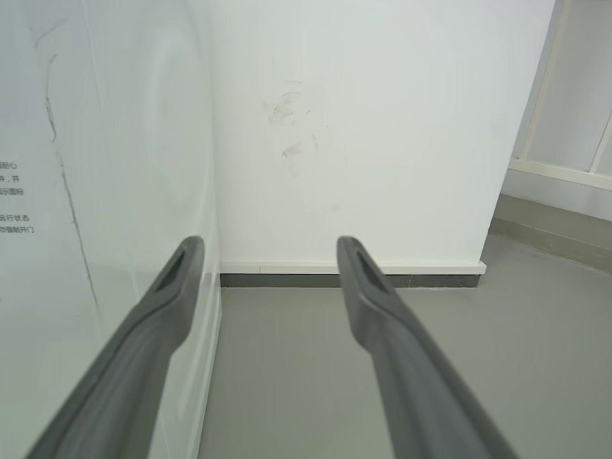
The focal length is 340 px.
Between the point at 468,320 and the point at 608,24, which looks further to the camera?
the point at 608,24

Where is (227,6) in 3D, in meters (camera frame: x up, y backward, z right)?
(0.440, -0.648, -0.155)

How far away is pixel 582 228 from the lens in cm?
128.4

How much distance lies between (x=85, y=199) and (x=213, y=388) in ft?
1.88

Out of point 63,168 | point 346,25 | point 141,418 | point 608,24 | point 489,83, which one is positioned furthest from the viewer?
point 608,24

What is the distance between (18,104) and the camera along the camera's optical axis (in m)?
0.13

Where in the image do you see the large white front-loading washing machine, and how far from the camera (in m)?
(34, 292), 0.173 m

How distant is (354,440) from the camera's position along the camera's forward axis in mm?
570

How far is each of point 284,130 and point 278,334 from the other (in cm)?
46.2

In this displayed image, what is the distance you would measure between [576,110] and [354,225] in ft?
3.18

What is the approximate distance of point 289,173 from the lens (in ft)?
2.64

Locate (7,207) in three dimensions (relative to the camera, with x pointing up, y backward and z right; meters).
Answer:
(0.011, -0.150, -0.148)

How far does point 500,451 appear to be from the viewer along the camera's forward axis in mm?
58

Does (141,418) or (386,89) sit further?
(386,89)

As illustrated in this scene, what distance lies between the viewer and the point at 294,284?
3.045 ft

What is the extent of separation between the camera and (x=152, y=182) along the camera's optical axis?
289 mm

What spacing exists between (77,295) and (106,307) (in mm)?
22

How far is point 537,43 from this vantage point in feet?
2.43

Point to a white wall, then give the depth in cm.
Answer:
(363, 121), 77.0 cm
